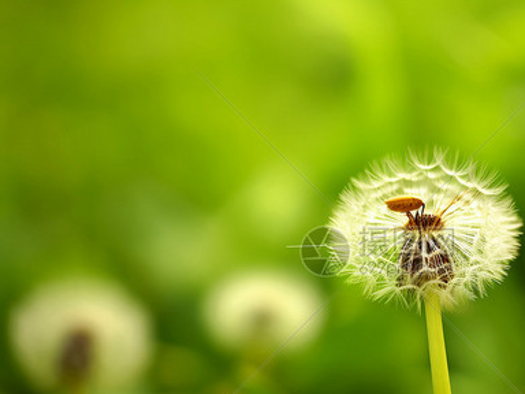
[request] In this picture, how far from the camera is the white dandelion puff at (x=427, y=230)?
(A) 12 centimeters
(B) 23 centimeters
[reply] B
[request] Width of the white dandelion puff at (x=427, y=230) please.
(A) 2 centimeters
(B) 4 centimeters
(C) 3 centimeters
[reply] B
